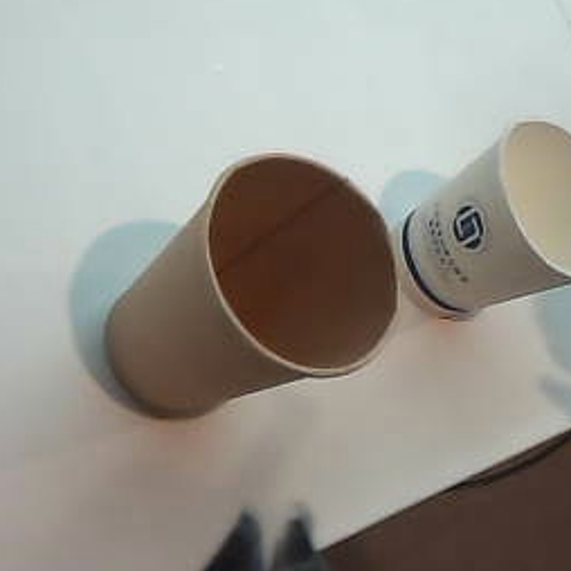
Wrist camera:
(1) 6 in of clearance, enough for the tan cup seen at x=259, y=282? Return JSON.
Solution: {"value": true}
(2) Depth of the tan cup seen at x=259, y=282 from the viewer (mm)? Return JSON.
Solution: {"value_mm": 380}
